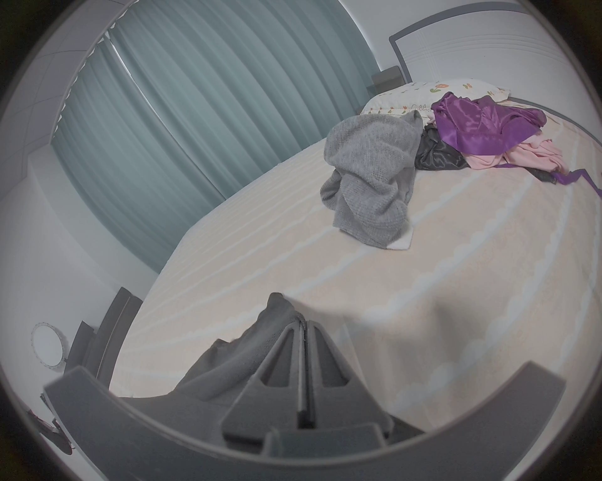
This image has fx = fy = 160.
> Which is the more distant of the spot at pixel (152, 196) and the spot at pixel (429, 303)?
spot at pixel (152, 196)
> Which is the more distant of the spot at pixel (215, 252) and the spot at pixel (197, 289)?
spot at pixel (215, 252)
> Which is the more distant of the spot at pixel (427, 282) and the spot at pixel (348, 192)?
spot at pixel (348, 192)
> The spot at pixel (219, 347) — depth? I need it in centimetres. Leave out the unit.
18.6
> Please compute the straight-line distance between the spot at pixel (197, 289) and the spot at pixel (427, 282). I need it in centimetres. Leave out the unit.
45.5
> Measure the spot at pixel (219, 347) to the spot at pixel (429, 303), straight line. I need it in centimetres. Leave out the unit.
25.5
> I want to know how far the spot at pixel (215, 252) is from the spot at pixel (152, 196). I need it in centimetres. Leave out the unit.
151.8
